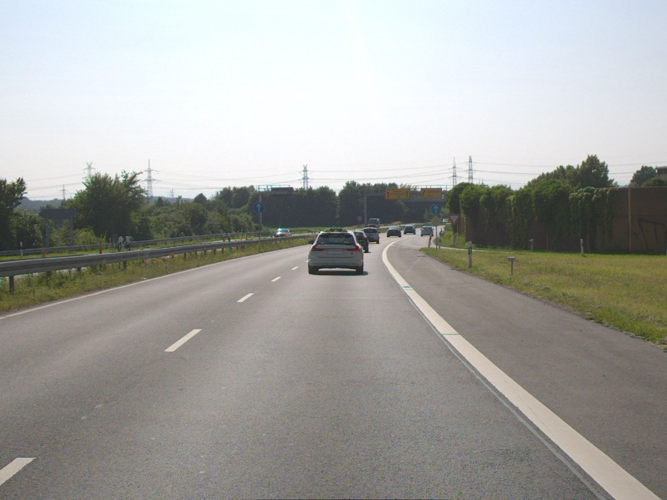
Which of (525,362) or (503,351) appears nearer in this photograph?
(525,362)

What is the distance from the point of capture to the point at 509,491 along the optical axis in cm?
848

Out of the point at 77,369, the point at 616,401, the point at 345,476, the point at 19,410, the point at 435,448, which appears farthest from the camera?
the point at 77,369

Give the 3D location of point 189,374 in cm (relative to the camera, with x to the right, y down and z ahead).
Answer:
(-154, 133, 1534)

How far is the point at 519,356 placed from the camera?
17.7 m

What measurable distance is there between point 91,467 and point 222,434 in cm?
183

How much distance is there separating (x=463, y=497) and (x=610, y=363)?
8.90 m

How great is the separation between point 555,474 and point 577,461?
45 centimetres

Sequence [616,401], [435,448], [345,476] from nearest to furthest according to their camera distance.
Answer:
[345,476] < [435,448] < [616,401]

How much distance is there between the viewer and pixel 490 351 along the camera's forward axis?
60.3 ft

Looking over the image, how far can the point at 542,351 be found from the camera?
18.3m

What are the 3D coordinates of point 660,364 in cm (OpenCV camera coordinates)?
(383, 133, 1669)

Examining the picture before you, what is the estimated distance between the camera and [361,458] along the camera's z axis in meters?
9.75

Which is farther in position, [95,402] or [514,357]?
[514,357]

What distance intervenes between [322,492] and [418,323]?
15.7 meters

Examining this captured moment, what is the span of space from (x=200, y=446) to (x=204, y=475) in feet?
3.87

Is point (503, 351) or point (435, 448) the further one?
point (503, 351)

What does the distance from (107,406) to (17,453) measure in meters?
2.73

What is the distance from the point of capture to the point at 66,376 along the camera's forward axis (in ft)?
49.7

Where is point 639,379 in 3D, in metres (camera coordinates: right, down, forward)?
(3.21, 1.36, 14.98)

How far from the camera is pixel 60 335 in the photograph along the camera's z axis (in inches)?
827

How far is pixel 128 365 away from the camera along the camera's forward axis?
16442mm

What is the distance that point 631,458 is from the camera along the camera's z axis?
32.3 ft
